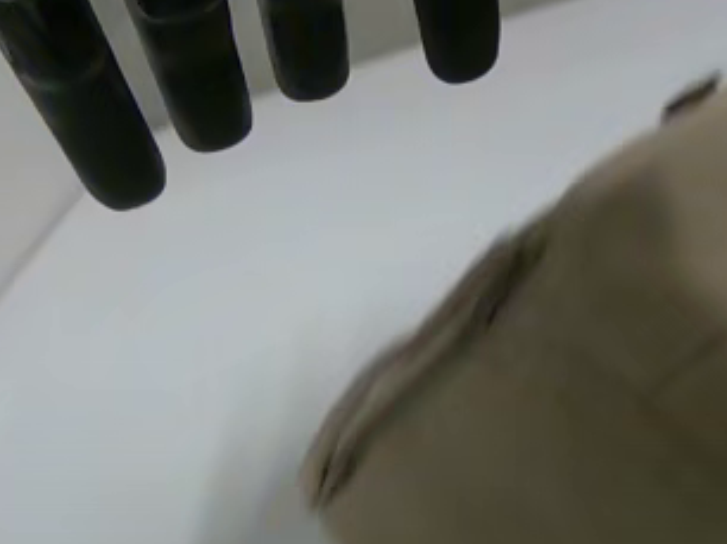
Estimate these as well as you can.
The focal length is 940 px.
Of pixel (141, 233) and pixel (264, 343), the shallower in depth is pixel (264, 343).
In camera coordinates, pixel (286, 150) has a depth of 52.4 centimeters.
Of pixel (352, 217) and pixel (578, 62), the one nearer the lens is pixel (352, 217).
